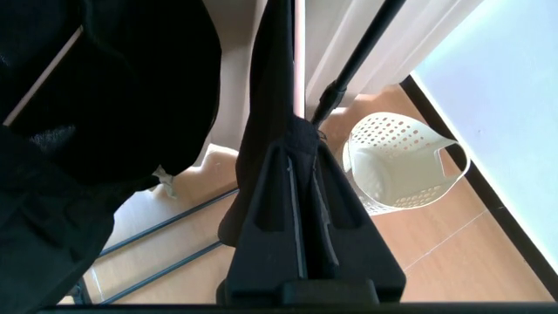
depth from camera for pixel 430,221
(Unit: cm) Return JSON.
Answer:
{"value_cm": 133}
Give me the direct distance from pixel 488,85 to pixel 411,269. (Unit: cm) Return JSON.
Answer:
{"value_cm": 89}
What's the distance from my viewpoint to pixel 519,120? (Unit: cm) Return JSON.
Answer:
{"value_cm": 116}
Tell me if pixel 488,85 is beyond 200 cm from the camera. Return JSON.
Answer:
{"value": false}
